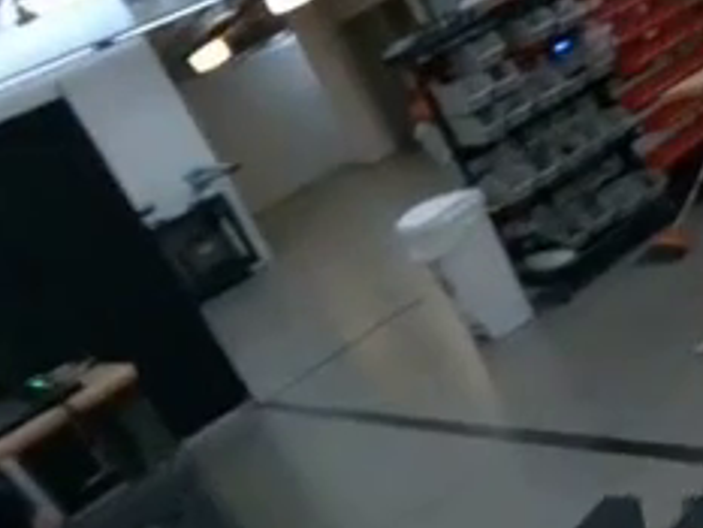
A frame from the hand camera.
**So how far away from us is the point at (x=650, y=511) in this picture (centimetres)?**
Depth: 236.5 cm.

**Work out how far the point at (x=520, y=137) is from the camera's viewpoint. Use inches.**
The camera is 174.1 in from the point at (x=520, y=137).

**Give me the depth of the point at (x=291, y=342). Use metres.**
That's 5.183 m.

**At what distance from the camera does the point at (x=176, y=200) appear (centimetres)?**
About 551.5 cm from the camera.

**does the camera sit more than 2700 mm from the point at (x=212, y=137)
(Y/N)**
Y

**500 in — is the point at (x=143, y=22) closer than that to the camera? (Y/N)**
Y

